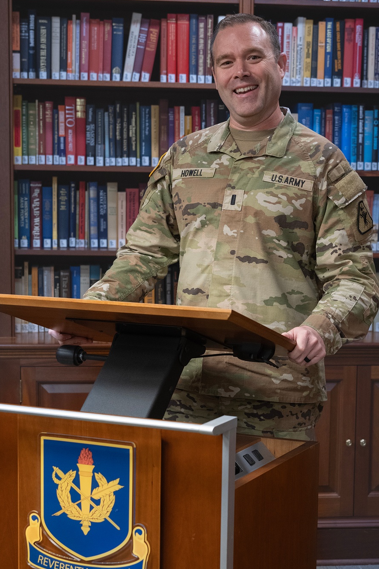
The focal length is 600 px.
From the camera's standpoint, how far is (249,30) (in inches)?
55.4

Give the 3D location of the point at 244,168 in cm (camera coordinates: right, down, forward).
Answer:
(13, -28, 144)

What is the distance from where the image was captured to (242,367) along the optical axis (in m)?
1.36

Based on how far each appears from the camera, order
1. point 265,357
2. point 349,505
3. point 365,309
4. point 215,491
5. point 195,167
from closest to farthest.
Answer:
point 215,491
point 265,357
point 365,309
point 195,167
point 349,505

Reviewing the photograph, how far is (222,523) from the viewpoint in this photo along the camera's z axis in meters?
0.80

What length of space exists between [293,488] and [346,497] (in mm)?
1460

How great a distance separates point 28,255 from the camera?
2.60m

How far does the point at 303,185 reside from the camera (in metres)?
1.36

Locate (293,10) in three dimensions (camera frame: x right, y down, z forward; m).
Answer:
(0.44, -1.16, 2.56)

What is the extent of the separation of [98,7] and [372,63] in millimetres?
1173

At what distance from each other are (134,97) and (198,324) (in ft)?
6.71

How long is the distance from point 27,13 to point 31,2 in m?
0.06

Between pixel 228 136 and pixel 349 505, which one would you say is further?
pixel 349 505

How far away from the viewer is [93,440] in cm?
86

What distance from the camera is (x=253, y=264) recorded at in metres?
1.37

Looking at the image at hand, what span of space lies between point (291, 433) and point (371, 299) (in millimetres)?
360

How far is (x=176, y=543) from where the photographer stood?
834mm

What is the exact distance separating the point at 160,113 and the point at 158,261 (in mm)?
1205

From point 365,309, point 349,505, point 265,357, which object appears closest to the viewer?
point 265,357

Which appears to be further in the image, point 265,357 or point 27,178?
point 27,178

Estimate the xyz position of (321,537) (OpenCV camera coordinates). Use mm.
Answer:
(521, 998, 2374)

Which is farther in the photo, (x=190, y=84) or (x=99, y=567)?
(x=190, y=84)

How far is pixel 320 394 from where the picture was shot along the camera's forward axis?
4.64 feet
